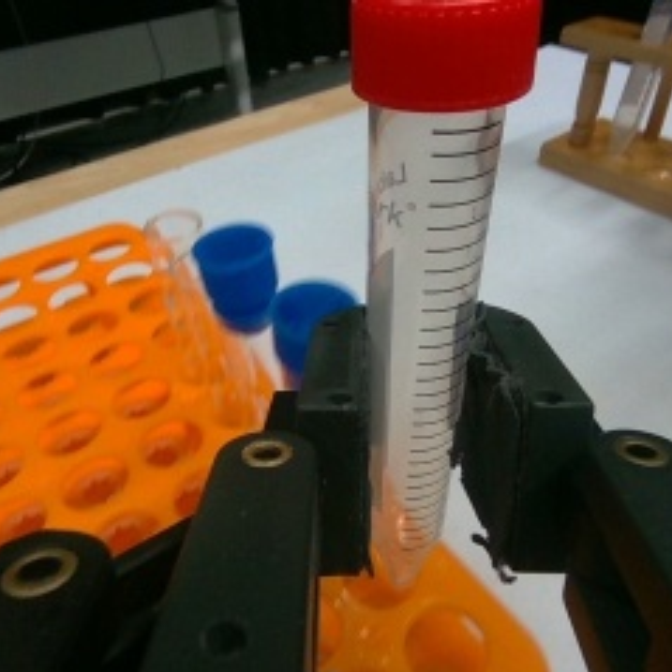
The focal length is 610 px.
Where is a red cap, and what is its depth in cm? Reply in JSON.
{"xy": [445, 52], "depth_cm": 5.9}
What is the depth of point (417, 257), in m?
0.073
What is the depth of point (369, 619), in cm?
13.6
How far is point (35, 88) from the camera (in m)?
1.518
